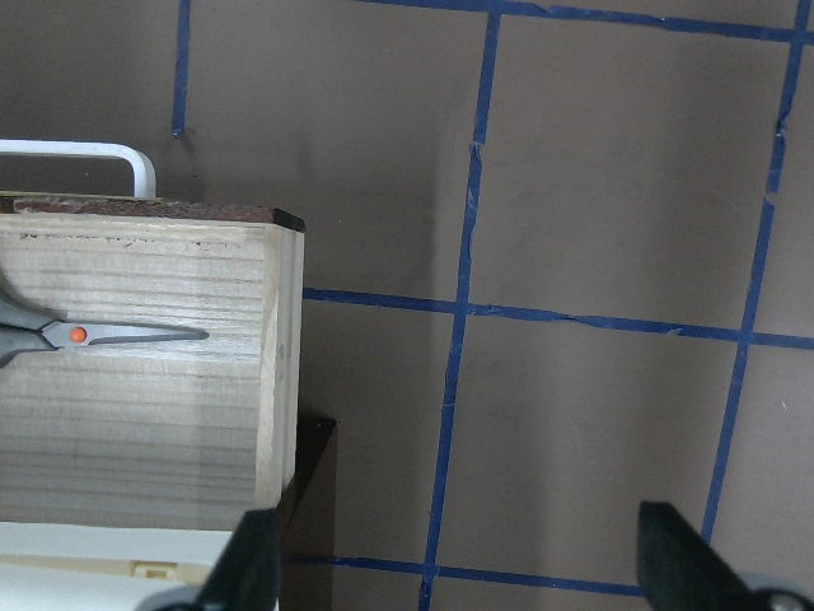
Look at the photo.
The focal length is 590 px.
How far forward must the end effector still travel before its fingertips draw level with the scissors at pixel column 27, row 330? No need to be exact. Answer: 0.22 meters
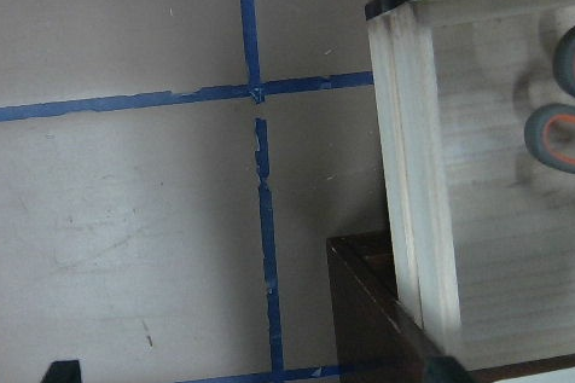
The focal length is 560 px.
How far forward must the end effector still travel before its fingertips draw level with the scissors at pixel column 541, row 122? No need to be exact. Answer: 0.16 meters
